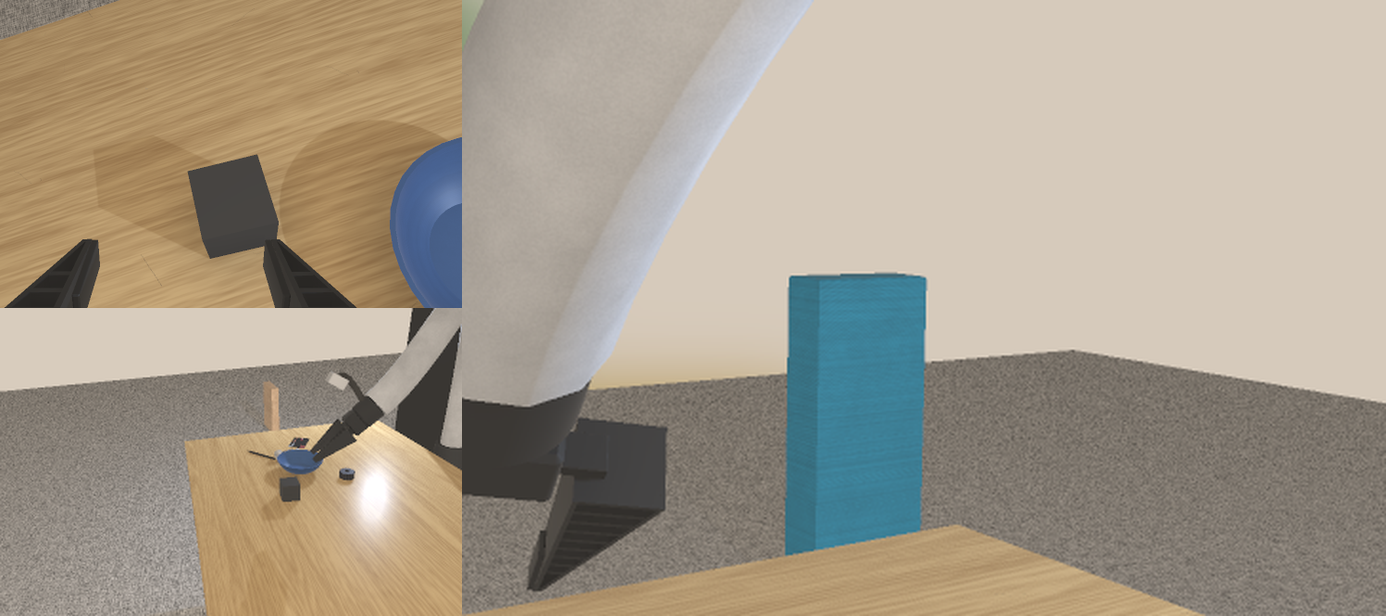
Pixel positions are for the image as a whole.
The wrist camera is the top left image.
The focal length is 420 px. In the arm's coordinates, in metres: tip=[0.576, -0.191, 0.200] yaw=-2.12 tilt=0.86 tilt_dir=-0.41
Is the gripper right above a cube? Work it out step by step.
Cube: at (233, 206)
Going straight down, the gripper lands at: (212, 301)
Offset right in the picture ≈ 0.018 m
Offset up in the picture ≈ 0.045 m
Picture right, in the arm's axes = (cos(yaw), sin(yaw)) = (cos(-2.12), sin(-2.12)) = (-0.522, -0.853)
Picture up, in the arm's axes = (-sin(yaw), cos(yaw)) = (0.853, -0.522)
Move = offset right × picture right + offset up × picture up = 0.018 × (-0.522, -0.853) + 0.045 × (0.853, -0.522) = (0.029, -0.039) m
New position = tip + move = (0.576, -0.191) + (0.029, -0.039) = (0.605, -0.230) m
Distance to move = √(0.029² + (-0.039)²) = 0.049 m
Lined up (within 0.02 m)? 0.049 ≥ 0.02, so no
